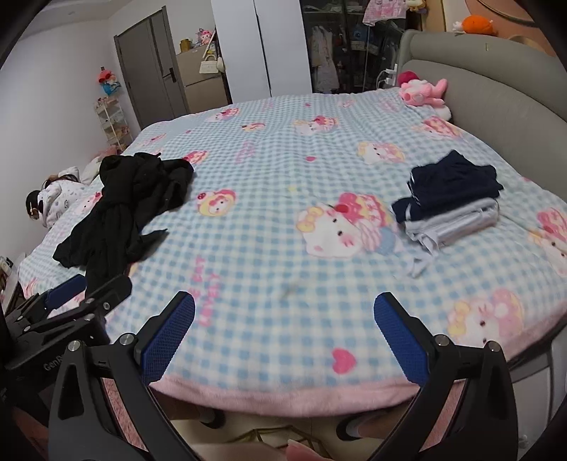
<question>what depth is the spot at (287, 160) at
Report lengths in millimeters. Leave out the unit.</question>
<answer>652</answer>
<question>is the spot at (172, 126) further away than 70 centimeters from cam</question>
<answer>yes</answer>
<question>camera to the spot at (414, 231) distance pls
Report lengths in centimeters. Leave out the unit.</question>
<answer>33.7</answer>
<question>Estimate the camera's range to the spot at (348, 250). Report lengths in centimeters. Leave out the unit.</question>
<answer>37.7</answer>
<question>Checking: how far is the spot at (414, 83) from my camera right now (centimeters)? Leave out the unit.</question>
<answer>66.3</answer>
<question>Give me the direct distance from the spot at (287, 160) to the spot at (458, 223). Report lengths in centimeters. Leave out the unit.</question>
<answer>50.8</answer>
